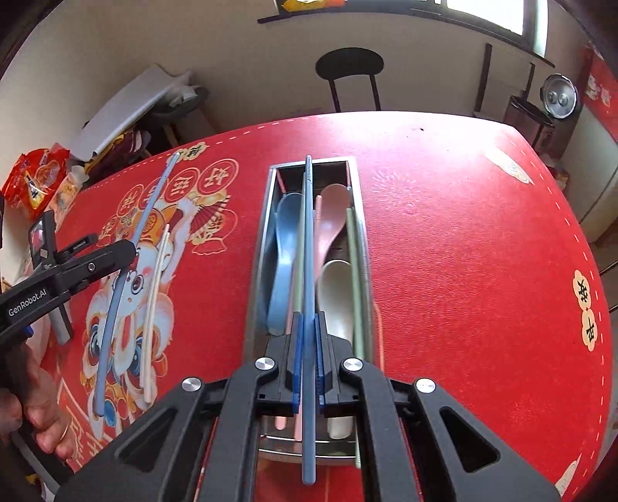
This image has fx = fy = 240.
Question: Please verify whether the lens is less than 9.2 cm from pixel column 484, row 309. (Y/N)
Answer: N

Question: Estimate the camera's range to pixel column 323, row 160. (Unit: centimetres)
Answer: 25.6 cm, roughly.

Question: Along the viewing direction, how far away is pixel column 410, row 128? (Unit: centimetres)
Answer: 33.2 cm from the camera.

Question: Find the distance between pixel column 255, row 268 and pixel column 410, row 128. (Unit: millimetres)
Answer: They're about 342 mm apart.

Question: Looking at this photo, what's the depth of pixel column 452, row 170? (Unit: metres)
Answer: 0.275 m, roughly.

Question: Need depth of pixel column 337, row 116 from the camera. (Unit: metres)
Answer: Looks like 0.376 m.

